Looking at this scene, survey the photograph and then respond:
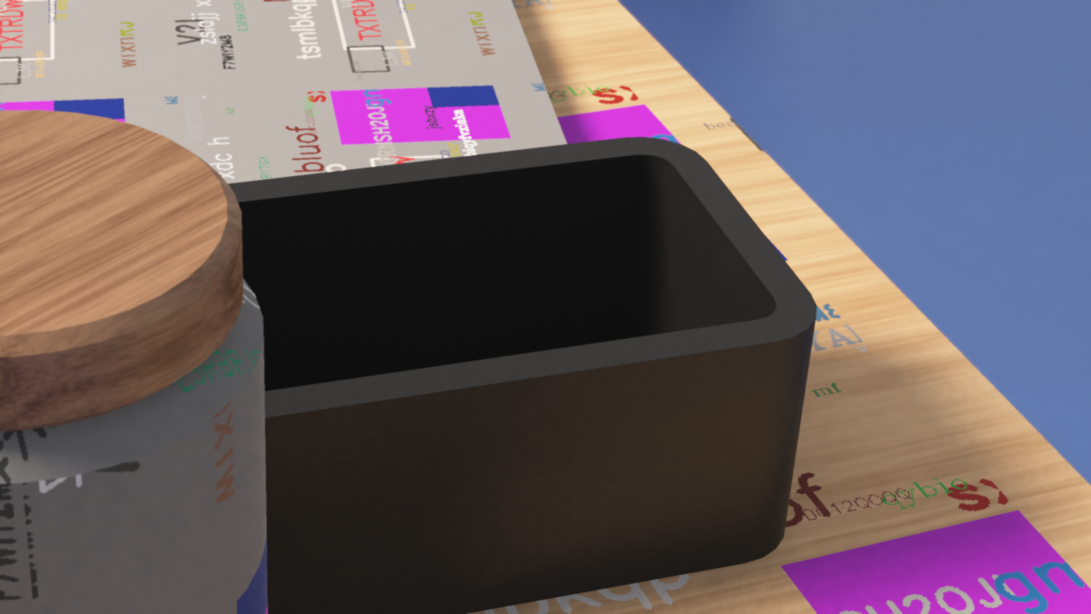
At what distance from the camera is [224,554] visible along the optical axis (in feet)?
1.054

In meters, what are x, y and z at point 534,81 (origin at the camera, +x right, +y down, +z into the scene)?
(-0.003, -0.061, 0.607)

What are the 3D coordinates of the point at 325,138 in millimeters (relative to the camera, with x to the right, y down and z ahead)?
(-56, -43, 574)

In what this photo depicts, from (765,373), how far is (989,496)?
78 millimetres

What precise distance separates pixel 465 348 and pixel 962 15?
2.223m

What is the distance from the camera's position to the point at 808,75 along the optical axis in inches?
97.69

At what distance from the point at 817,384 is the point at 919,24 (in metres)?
2.154

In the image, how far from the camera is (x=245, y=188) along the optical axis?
464 mm

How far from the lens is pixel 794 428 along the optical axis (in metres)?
0.446

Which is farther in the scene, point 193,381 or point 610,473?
point 610,473

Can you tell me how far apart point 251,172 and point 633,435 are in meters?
0.168

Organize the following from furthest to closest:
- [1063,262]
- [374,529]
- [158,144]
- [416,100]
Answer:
[1063,262] → [416,100] → [374,529] → [158,144]

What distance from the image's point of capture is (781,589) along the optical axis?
45.1 centimetres

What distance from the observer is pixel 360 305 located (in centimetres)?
48.3

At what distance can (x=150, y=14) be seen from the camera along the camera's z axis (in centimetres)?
62.8

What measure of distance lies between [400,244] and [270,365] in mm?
39

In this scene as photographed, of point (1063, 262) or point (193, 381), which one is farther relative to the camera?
point (1063, 262)

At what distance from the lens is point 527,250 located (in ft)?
1.607

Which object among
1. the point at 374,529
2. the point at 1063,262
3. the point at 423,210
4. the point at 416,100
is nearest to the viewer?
the point at 374,529

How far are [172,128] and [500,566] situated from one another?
7.45 inches

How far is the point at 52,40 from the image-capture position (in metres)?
0.611

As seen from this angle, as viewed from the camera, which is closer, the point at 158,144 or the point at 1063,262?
the point at 158,144

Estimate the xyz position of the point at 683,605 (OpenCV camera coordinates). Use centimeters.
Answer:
(2.7, 5.9, 44.5)
